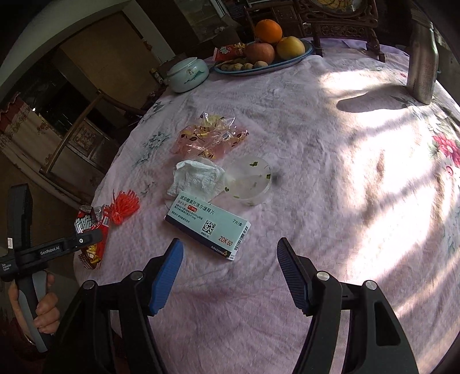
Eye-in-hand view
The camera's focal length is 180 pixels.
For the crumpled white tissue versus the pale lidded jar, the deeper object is the pale lidded jar.
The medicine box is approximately 2 inches in width.
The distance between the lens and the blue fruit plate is 13 inches.
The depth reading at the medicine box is 8 inches.
